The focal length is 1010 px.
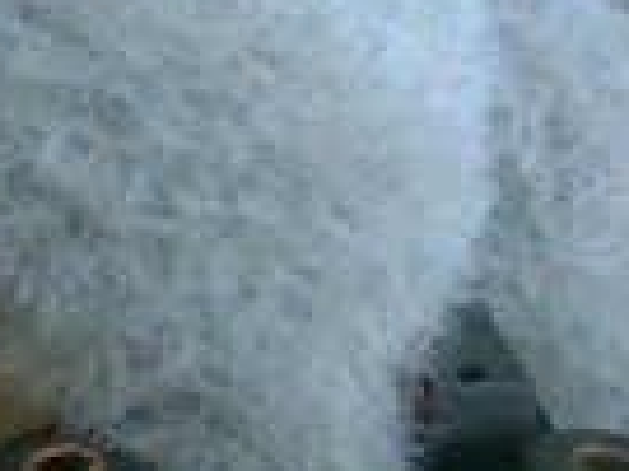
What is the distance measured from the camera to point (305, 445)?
0.254ft

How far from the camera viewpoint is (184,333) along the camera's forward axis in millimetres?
75

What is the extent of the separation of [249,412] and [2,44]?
3.3 centimetres

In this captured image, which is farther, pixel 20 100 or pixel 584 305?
pixel 584 305

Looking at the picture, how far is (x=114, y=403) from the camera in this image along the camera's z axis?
75 mm

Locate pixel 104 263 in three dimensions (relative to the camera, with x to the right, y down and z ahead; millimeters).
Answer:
(-16, 2, 74)

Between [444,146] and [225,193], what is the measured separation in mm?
19

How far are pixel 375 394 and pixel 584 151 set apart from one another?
0.030 metres

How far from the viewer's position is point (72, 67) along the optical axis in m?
0.072

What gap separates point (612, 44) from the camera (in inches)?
3.63

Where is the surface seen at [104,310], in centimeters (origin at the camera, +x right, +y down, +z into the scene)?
(-1.6, 0.6, 7.4)

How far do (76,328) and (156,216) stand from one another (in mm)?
10

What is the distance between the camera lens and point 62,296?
7.4cm

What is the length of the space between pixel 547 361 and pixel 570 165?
1.8 cm

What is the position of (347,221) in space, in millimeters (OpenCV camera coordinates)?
(2, -1, 78)

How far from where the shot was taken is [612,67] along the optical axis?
0.092m

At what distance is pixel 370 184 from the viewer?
0.079 metres

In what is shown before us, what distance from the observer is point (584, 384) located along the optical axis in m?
0.096
